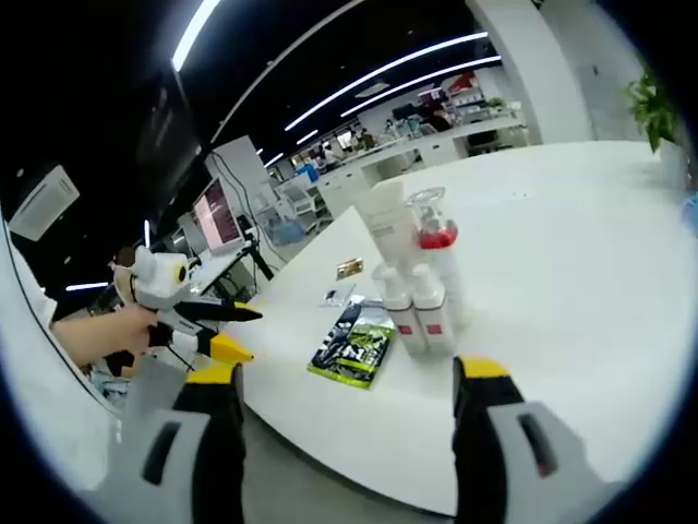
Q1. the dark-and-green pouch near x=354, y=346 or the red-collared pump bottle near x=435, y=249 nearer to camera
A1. The red-collared pump bottle

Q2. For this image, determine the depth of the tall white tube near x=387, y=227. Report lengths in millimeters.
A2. 229 mm

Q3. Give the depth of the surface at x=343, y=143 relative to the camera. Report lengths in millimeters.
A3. 4893 mm

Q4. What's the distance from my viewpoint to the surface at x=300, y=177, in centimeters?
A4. 359.2 cm

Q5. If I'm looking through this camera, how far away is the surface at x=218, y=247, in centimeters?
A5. 77.9 cm

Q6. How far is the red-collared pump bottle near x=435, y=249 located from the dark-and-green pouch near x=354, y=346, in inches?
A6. 7.0 in

